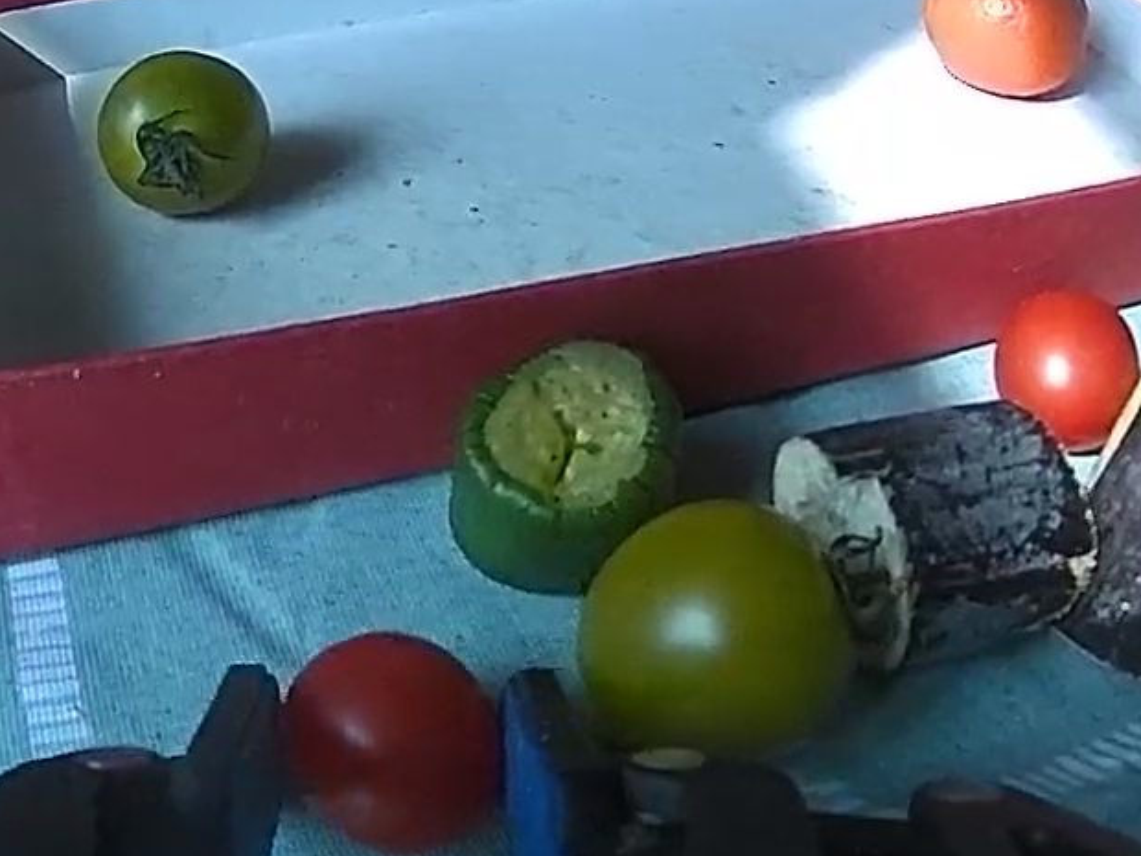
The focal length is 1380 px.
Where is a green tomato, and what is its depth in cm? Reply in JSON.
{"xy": [716, 639], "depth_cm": 15.0}
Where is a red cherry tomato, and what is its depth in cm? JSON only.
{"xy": [391, 729], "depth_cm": 14.0}
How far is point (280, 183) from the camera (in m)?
0.29
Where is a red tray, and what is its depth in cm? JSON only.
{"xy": [667, 115], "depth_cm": 31.5}
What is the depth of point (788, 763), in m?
0.17
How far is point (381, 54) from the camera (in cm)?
34.4
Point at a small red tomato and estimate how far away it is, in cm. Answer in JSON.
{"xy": [1064, 348], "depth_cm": 20.8}
